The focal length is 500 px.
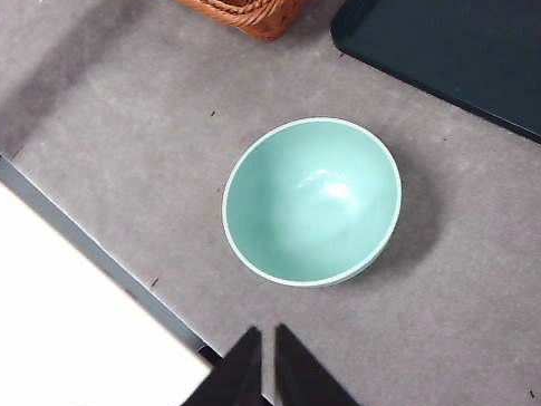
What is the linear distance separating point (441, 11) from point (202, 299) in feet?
0.981

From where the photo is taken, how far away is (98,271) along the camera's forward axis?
1.389 ft

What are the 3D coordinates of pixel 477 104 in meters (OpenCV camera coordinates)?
(0.150, -0.071, 0.369)

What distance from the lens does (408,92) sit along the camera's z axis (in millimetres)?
401

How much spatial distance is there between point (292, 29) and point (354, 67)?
75 mm

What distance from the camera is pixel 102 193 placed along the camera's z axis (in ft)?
1.483

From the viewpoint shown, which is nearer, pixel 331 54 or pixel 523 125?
pixel 523 125

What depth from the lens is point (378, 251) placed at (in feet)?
1.026

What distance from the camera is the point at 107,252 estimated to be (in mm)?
426

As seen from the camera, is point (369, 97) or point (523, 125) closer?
point (523, 125)

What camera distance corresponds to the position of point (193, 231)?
0.409 meters

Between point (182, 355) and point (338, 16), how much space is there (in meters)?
0.310

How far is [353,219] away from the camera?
1.220ft

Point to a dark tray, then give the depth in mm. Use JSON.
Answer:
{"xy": [491, 45], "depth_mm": 390}

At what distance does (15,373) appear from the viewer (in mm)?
406

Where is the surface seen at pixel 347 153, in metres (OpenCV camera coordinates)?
(0.056, -0.036, 0.367)

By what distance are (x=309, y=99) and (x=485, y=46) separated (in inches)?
5.48

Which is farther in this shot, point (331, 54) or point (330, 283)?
point (331, 54)
